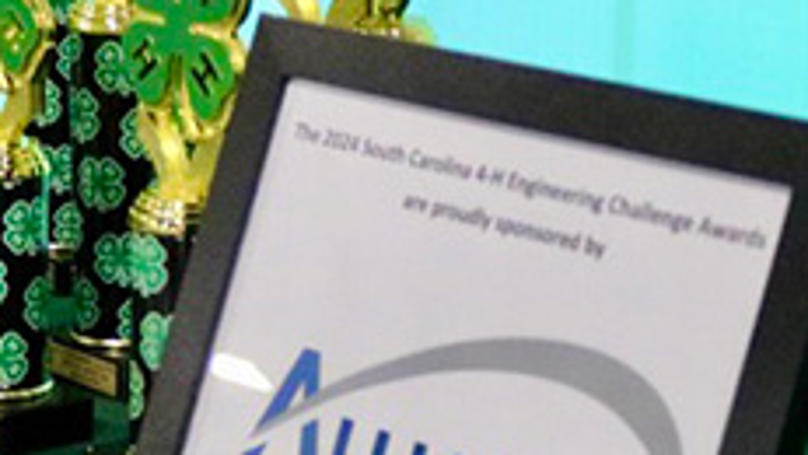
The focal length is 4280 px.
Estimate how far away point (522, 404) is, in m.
1.536
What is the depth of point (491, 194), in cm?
157.7
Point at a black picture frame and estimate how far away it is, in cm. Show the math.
Pixel: (746, 425)
Opposite edges: (187, 285), (802, 446)
Apparent size = sqrt((802 - 187)^2 + (446 - 285)^2) = 636 px
Actual size ≈ 22.0 cm
Depth = focal length * actual size / apparent size = 4280 * 22.0 / 636 = 148.1 cm
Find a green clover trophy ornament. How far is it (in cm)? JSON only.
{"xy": [99, 64], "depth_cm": 198.7}
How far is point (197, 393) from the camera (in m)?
1.662
